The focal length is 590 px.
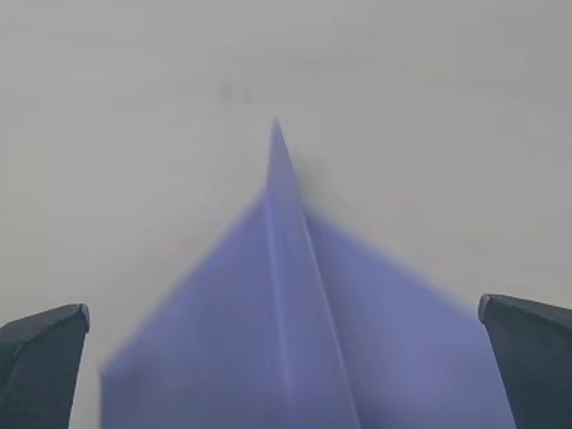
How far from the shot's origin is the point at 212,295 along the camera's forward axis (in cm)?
12.9

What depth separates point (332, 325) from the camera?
0.13m

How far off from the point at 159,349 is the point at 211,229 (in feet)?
0.12

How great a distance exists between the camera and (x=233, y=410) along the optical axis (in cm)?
11.6

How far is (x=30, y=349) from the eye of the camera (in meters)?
0.07

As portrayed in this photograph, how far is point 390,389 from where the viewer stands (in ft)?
0.39

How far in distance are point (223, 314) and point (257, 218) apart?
3.1 centimetres

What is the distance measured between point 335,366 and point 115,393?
4.6 cm

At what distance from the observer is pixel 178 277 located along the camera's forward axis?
0.13 m

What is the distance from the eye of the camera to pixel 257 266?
0.446ft

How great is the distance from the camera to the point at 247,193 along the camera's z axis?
6.07 inches

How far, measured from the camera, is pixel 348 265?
0.456ft

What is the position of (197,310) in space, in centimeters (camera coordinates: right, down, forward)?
(-1.9, 2.1, 12.6)

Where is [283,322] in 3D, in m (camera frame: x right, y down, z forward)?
(-0.001, 0.024, 0.129)

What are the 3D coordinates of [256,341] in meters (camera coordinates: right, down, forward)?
(-0.007, 0.027, 0.125)
